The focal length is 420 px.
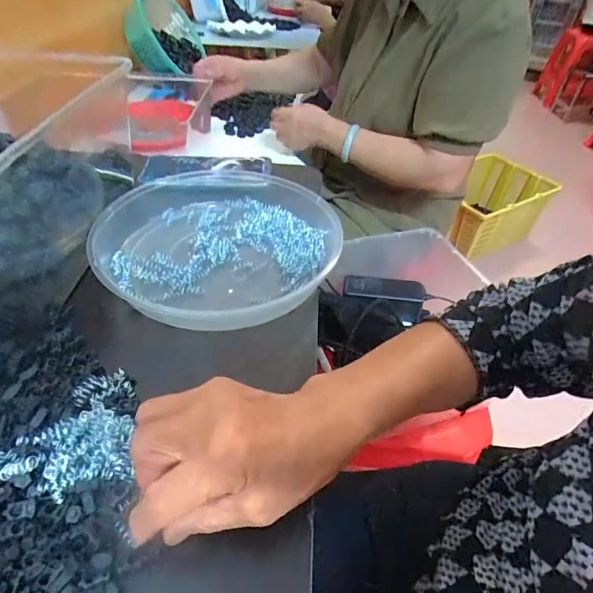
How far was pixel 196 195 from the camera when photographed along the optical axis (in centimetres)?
53.2

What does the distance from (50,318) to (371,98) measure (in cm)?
72.3

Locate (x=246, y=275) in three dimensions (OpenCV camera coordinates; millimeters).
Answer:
(-49, -21, 409)

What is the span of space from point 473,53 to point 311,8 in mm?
1124

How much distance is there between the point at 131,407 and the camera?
29.5 cm

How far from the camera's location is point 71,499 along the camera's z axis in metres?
0.240

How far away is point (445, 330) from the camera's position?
308mm

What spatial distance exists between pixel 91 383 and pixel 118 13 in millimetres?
1421

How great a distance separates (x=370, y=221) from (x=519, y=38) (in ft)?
1.324

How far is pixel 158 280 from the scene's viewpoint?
39.2cm

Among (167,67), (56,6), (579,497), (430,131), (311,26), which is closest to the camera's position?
(579,497)

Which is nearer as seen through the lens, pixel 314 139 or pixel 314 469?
pixel 314 469

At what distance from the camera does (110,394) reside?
11.52 inches

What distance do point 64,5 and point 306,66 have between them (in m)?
0.860

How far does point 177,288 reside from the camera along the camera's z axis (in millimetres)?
384

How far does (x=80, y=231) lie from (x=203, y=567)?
0.294 metres

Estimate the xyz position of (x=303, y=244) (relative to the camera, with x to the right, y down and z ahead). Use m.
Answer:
(0.007, -0.054, 0.437)

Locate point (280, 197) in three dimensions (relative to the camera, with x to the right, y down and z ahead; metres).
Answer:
(-0.018, -0.116, 0.491)

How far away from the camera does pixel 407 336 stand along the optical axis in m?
0.315

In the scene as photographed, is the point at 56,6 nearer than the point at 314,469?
No

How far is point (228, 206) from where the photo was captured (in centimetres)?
49.2

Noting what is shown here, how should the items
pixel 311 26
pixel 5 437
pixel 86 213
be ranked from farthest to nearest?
pixel 311 26 > pixel 86 213 > pixel 5 437

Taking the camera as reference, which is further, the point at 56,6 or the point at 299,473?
the point at 56,6
